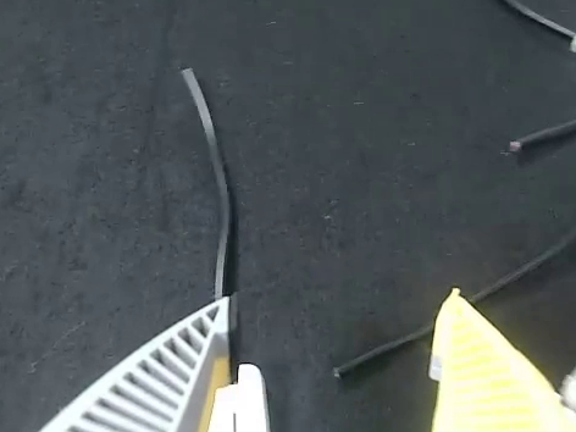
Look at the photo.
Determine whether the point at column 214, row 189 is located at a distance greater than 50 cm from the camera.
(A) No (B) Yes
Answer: A
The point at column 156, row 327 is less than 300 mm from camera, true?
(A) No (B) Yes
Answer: B
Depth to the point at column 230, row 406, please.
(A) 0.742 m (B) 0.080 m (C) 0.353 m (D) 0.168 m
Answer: D
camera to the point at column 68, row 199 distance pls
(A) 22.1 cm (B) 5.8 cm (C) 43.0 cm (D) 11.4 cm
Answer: A
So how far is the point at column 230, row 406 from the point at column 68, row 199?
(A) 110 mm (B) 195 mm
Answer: A
